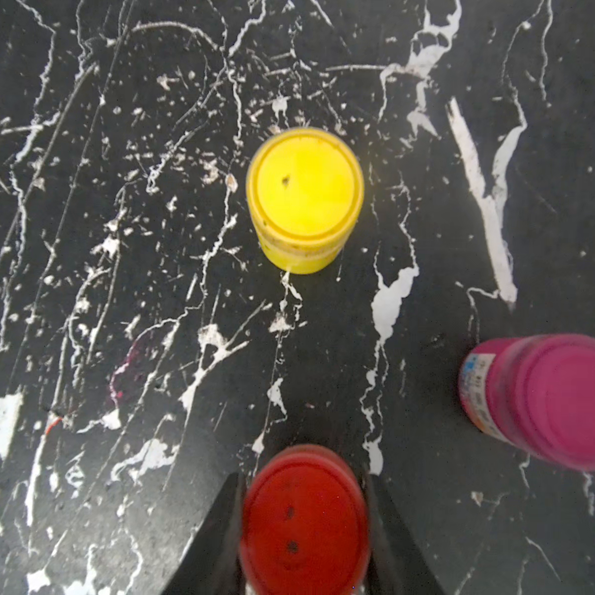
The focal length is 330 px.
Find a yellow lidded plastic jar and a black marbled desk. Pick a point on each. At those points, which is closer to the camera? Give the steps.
Yellow lidded plastic jar: at (305, 198), depth ≈ 9.2 cm
Black marbled desk: at (1, 310), depth ≈ 11.7 cm
Depths: 9.2 < 11.7
Answer: yellow lidded plastic jar
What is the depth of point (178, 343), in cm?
11.9
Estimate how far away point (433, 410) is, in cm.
12.1
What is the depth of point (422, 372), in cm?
12.2
